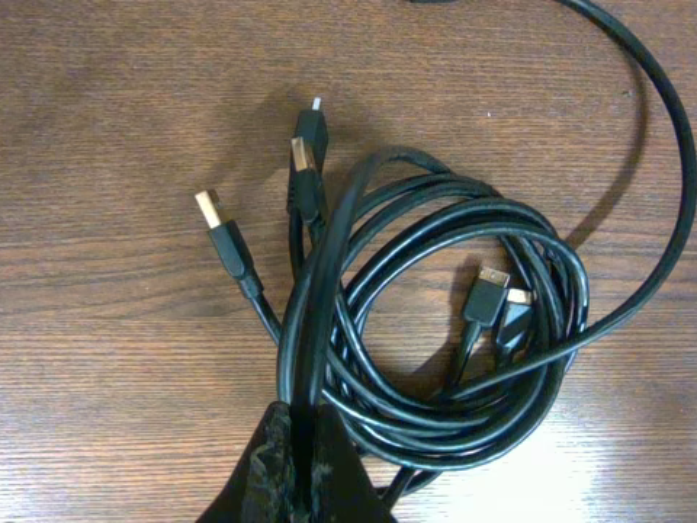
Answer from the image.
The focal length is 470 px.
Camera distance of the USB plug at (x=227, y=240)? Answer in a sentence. The USB plug at (x=227, y=240) sits 18.1 cm from the camera.
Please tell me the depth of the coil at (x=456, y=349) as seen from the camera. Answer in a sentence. The range from the camera to the coil at (x=456, y=349) is 21.9 cm.
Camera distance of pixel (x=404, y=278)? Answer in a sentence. Pixel (x=404, y=278) has a depth from the camera of 21.6 cm.
